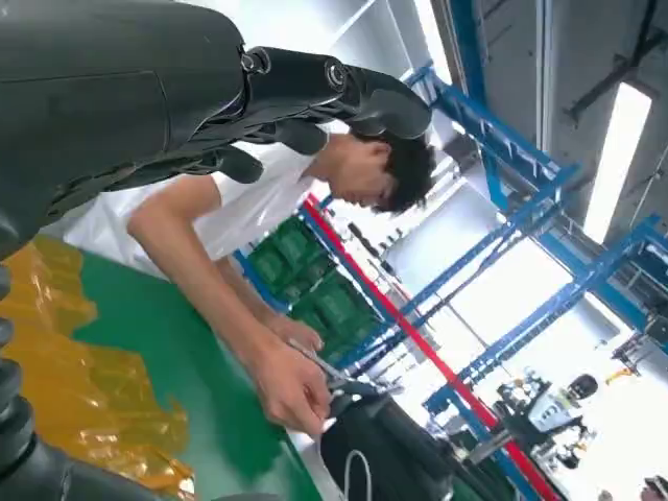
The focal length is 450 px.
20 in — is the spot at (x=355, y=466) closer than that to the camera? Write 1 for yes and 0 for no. 0
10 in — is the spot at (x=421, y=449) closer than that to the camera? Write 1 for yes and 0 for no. 0
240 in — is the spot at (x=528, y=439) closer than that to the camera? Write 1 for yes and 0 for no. 1
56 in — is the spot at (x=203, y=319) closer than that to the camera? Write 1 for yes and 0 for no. 1
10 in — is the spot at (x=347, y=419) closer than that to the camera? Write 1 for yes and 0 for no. 0
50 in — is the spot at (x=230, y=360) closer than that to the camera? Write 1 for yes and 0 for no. 1
